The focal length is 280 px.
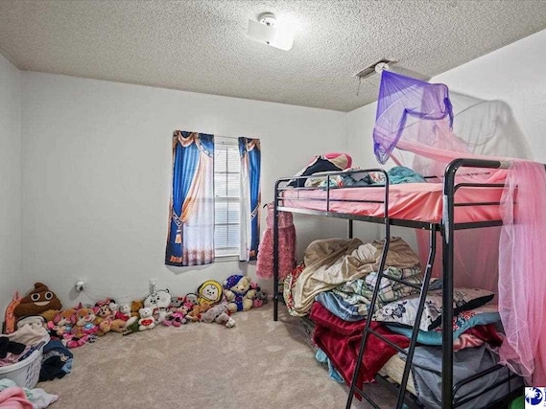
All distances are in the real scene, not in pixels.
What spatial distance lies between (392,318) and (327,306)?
55 centimetres

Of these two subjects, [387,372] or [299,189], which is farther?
[299,189]

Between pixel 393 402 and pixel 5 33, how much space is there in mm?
3768

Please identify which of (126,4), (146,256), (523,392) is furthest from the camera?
(146,256)

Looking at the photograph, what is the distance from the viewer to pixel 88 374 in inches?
85.1

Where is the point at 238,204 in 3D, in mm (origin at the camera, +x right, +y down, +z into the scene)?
(-433, 1, 3628)

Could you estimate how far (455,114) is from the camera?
2620mm

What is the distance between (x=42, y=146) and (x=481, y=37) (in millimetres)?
4017

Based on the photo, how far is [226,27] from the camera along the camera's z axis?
2.06 meters

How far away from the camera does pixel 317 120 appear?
4028mm

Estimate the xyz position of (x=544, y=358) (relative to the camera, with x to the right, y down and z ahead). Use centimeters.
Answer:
(135, 77, 137)

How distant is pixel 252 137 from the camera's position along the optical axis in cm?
367

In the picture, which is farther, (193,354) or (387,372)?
(193,354)

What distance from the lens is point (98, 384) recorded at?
2.05 meters

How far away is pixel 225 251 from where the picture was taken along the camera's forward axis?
358cm

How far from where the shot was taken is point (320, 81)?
3.03m

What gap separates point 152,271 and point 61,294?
852 millimetres

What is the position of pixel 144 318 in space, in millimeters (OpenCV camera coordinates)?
(-1304, 1162, 2941)

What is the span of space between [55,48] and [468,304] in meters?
3.61

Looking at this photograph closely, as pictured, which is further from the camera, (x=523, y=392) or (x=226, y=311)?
(x=226, y=311)

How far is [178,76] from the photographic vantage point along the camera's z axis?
293 cm

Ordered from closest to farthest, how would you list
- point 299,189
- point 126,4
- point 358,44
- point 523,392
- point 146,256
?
point 523,392
point 126,4
point 358,44
point 299,189
point 146,256

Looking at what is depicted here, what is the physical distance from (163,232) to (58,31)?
2.01 meters
